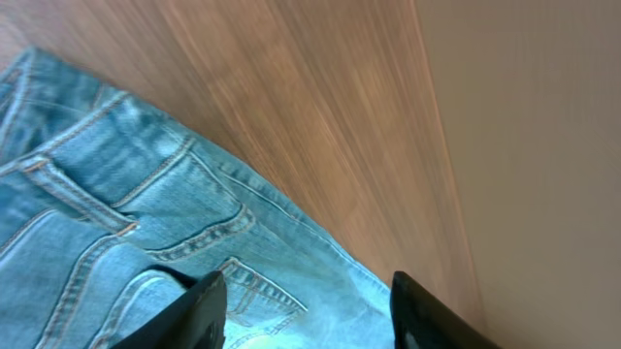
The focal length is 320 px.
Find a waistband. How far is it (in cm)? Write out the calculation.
Position in the image: (89, 139)
Edge pixels: (48, 204), (108, 84)
Size in pixels = √((108 − 48)² + (204 − 84)²) = 134 px
Real size ≈ 8.6 cm
Distance from the camera = focal length × real size / size in pixels = 320 × 8.6 / 134 = 20.5 cm
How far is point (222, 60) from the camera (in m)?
0.272
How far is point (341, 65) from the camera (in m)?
0.379
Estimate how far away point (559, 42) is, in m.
0.403
